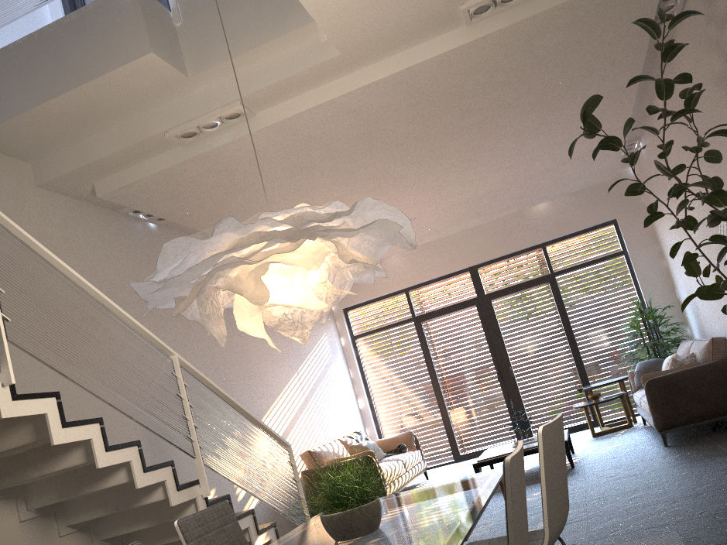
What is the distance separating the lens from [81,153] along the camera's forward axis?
5.39 metres

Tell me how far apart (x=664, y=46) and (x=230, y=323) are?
5201mm

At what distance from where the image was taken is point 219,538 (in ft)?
10.3

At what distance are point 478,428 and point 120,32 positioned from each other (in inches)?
317

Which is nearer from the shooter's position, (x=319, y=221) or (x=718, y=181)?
(x=319, y=221)

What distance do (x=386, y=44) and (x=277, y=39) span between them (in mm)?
753

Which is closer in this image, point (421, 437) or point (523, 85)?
point (523, 85)

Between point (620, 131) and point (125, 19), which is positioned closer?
point (125, 19)

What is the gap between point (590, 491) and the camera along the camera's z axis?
5605mm

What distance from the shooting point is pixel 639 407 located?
8.47m

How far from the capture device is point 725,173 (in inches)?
228

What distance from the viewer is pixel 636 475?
18.8 feet

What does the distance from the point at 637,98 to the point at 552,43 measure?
2591mm

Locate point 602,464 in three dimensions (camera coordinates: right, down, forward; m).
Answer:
(2.41, 1.93, 6.77)

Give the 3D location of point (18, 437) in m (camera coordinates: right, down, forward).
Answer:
(-1.84, 0.89, 3.65)

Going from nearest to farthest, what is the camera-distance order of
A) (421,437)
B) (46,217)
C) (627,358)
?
(46,217)
(627,358)
(421,437)

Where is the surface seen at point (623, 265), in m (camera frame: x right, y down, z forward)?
(3.94, -0.10, 10.34)

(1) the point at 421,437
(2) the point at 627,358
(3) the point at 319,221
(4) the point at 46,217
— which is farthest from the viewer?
(1) the point at 421,437

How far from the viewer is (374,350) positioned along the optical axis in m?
11.4

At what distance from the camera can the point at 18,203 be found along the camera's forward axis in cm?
524

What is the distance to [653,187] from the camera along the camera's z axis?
9.19 metres

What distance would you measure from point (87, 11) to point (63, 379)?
8.44ft

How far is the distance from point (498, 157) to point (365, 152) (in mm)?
1920
